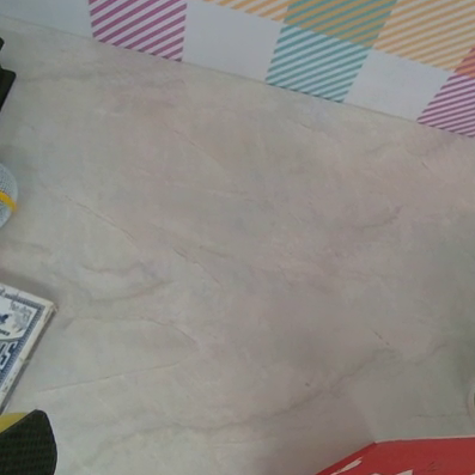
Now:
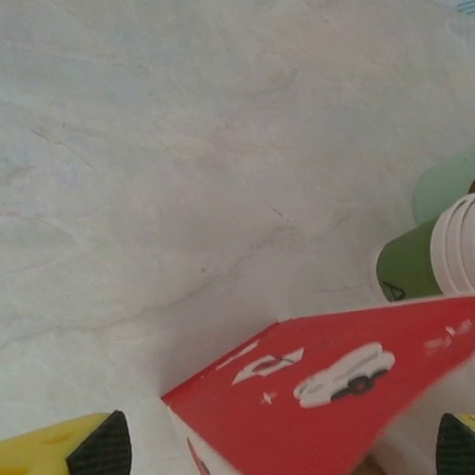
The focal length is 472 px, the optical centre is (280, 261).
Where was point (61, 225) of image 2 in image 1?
[189, 332]
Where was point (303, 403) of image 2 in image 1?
out of view
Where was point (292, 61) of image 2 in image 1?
[395, 200]
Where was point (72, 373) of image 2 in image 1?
[182, 470]
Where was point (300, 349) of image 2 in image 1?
[409, 470]
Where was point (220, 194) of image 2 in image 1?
[327, 314]
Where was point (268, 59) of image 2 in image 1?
[374, 198]
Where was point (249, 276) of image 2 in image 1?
[349, 394]
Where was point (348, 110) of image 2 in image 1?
[446, 244]
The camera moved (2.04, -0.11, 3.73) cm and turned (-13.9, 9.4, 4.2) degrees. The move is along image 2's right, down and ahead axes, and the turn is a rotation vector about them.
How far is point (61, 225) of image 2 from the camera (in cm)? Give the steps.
In image 1: (189, 332)
Lens distortion: small
With the camera's turn undone = (189, 332) rotated by (13.9, -9.4, -4.2) degrees = (108, 227)
Disparity in x = 108 - 61 = 47 px
Pixels from centre = 108 - 280 = -172 px
Depth = (focal length * move right - pixels from centre * move ahead) / disparity = (472 * 2.04 - (-172) * 3.73) / 47 = (962.88 - (-641.56)) / 47 = 1604.44 / 47 = 34.1 cm
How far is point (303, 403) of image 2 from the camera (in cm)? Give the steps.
In image 1: out of view, so can't triangulate
Depth by eye: about 16.6 cm
